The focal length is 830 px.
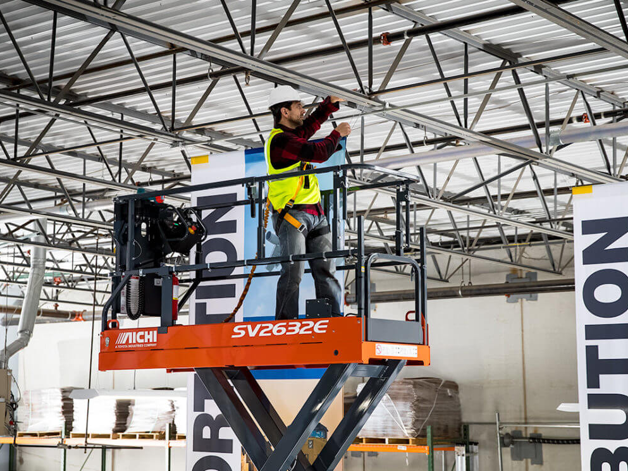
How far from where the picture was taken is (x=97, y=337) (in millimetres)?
30323

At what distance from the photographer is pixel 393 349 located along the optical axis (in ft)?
19.9

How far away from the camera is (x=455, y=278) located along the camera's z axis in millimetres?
24574

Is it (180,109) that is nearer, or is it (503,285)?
(180,109)

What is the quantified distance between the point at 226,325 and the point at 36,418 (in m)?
17.7

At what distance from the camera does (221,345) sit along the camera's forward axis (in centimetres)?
630

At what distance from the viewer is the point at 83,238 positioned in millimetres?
21531

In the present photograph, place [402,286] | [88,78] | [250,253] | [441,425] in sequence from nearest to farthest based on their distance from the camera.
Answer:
[250,253]
[88,78]
[441,425]
[402,286]

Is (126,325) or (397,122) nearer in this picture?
(397,122)

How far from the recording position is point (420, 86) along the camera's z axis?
1053 cm

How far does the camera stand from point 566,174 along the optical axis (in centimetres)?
1670

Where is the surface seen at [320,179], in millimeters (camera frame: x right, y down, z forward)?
(61, -541, 8039)

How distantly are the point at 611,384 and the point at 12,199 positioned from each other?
15.5 m

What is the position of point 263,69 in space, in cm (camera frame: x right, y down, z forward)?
(-54, -178, 890)

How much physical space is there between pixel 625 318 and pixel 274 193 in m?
4.38

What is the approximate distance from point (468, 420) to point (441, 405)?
253 centimetres

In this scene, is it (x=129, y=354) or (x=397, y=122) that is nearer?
(x=129, y=354)

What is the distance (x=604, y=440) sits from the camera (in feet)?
28.5

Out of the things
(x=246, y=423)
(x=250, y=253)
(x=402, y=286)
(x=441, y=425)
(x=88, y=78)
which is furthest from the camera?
(x=402, y=286)

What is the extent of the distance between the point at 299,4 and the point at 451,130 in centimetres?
292

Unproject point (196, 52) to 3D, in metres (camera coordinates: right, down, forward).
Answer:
(-1.55, -2.42, 10.89)

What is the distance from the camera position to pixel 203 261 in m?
9.13

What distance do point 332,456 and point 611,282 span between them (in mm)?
4124
